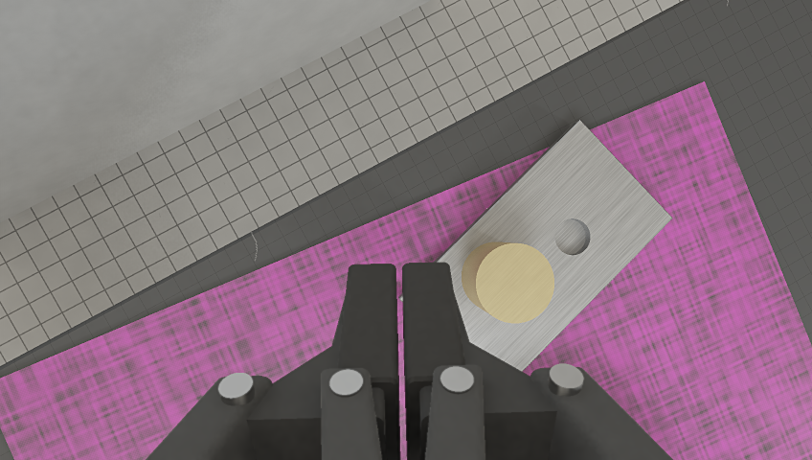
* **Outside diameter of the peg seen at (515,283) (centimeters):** 3.4 cm
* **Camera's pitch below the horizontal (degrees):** 86 degrees
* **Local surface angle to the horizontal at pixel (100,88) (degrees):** 90 degrees
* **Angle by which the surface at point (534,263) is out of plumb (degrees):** 90 degrees
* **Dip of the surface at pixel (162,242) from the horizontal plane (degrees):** 0 degrees
